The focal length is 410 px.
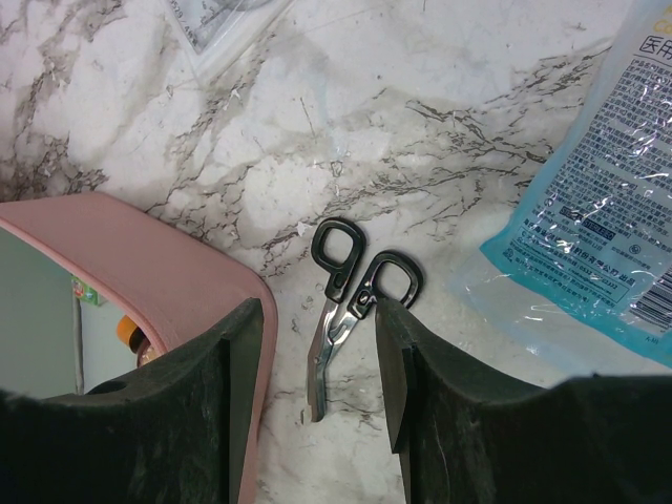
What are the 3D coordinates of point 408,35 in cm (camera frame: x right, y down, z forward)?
(3.3, -10.2, 19.1)

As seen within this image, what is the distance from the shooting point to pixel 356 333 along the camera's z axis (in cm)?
24.5

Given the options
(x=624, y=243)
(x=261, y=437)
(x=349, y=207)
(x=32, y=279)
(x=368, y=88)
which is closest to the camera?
(x=624, y=243)

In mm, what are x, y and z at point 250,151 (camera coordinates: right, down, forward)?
(-54, -62, 253)

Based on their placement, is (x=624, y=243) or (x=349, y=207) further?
(x=349, y=207)

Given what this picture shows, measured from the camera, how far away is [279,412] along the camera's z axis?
294 millimetres

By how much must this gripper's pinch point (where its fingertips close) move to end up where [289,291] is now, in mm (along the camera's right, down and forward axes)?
(-24, 6, 114)

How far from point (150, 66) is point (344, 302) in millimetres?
207

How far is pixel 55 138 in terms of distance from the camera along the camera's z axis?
35.3 centimetres

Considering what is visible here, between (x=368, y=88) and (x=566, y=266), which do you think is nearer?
(x=566, y=266)

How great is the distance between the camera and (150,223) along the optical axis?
0.301 metres

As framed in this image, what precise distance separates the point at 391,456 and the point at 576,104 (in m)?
0.216

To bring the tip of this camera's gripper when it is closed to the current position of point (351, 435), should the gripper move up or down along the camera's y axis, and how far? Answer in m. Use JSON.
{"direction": "down", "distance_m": 0.099}

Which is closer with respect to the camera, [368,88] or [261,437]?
[368,88]

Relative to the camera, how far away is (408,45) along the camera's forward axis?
0.193 meters

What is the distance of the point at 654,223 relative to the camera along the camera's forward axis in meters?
0.151

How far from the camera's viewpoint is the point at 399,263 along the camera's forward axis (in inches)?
8.50

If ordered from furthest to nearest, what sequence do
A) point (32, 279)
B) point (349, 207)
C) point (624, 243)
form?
1. point (32, 279)
2. point (349, 207)
3. point (624, 243)

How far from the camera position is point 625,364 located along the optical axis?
17.4 centimetres

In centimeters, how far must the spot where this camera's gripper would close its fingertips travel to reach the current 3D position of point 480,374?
7.9

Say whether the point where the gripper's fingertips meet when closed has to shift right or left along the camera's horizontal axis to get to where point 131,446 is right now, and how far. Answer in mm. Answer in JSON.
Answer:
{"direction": "left", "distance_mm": 20}

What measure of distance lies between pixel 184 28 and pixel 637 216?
26.2 centimetres

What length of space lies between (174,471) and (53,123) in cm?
38.6

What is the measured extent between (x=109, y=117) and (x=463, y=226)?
10.79 inches

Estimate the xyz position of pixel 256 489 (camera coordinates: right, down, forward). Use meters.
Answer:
(-0.065, 0.190, 0.330)

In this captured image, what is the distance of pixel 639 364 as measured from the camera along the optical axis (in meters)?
0.172

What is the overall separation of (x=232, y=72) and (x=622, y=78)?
19.7cm
